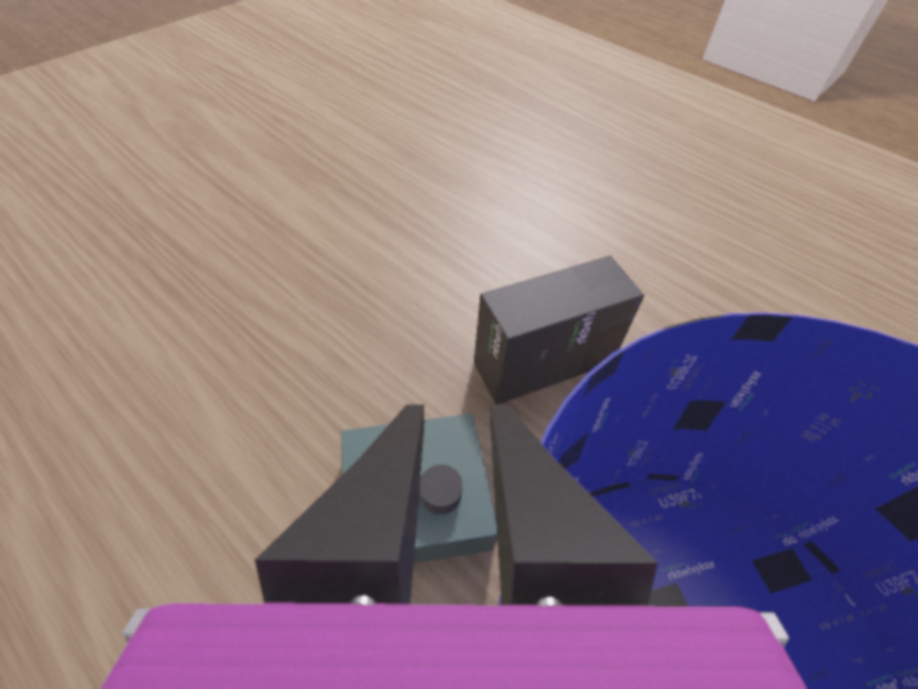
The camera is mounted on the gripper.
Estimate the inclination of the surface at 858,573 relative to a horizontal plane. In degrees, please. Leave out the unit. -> 83
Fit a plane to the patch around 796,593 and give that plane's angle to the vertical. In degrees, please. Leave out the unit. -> 90
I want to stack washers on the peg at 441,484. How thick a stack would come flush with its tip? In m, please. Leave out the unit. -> 0.013
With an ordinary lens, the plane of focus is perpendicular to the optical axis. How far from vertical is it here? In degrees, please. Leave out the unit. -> 53
